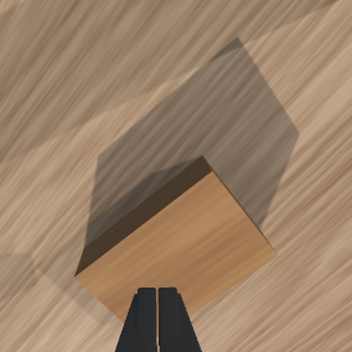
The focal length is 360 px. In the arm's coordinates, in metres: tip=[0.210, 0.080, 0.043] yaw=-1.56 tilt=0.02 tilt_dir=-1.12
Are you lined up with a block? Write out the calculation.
Block: at (176, 246)
Spot straight below the gripper: (154, 246)
Error right in the picture: about 0.010 m
Error up in the picture: about 0.000 m
Picture right, in the arm's axes = (cos(yaw), sin(yaw)) = (cos(-1.56), sin(-1.56)) = (0.011, -1.000)
Picture up, in the arm's axes = (-sin(yaw), cos(yaw)) = (1.000, 0.011)
Move = error right * picture right + error up * picture up = 0.010 * (0.011, -1.000) + 0.000 * (1.000, 0.011) = (0.000, -0.010) m
Goal = tip + move = (0.210, 0.080) + (0.000, -0.010) = (0.210, 0.070) m
Distance to move = sqrt(0.000^2 + (-0.010)^2) = 0.010 m
Lined up (within 0.02 m)? 0.010 < 0.02, so yes
